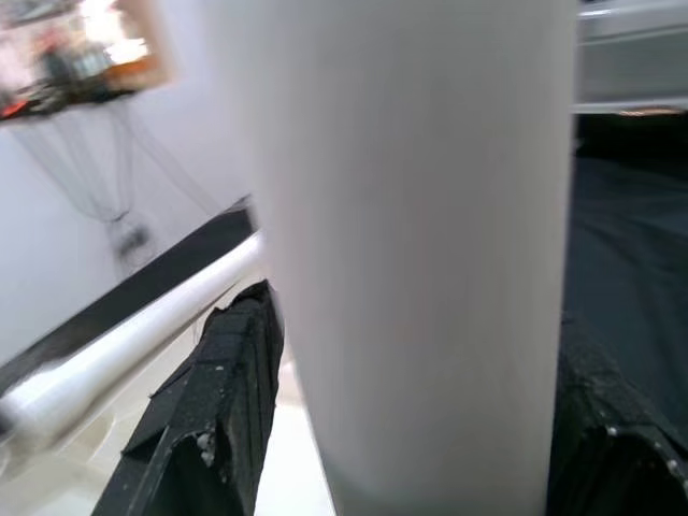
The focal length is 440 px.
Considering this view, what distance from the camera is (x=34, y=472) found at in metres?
0.274

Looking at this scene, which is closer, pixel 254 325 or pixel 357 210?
pixel 357 210

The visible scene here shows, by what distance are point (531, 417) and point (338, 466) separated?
0.029 meters

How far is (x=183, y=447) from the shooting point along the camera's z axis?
60mm

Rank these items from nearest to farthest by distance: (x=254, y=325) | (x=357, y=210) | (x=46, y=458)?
(x=357, y=210) → (x=254, y=325) → (x=46, y=458)

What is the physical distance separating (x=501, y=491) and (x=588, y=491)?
0.012m

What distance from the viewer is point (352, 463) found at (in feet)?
0.212

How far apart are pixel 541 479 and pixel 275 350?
5.1cm

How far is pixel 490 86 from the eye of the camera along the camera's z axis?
0.048m

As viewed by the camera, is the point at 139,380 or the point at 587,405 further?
the point at 139,380

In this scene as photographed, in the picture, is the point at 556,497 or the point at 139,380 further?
the point at 139,380

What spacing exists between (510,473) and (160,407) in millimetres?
52

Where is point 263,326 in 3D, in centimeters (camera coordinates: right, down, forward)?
(-1.5, 1.4, 8.2)

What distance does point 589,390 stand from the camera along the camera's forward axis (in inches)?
2.48

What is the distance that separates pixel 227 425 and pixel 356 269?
0.031 metres

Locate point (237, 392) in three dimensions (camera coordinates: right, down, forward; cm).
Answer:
(-1.7, 2.1, 6.7)

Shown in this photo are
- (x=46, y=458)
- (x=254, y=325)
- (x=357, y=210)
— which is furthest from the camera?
(x=46, y=458)

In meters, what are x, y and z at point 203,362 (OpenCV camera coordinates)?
(-0.023, 0.018, 0.070)

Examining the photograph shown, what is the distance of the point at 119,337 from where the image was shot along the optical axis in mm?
349

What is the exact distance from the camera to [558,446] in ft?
0.214

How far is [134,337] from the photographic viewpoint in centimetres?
35.2

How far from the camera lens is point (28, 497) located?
10.29 inches

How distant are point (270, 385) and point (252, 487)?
0.018 metres
